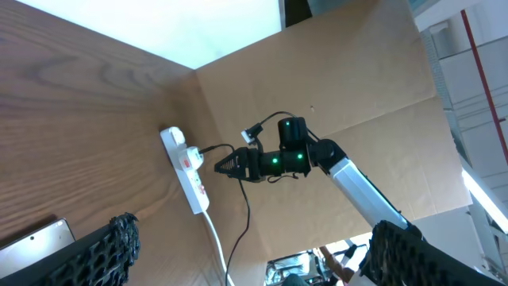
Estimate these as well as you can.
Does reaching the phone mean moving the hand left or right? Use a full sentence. Relative to my fingers, the phone is on my left.
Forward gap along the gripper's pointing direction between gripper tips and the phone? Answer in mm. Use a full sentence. The remaining forward travel before the fingers are even with the phone is 122 mm.
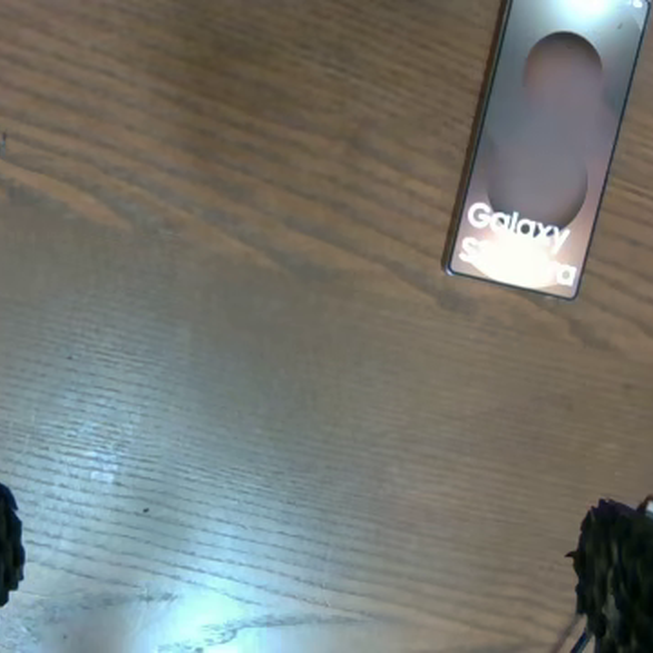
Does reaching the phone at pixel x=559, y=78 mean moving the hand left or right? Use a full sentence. Relative to my fingers, the phone is on my right.
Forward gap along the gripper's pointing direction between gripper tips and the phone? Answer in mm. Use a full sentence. The remaining forward travel before the fingers are even with the phone is 257 mm.
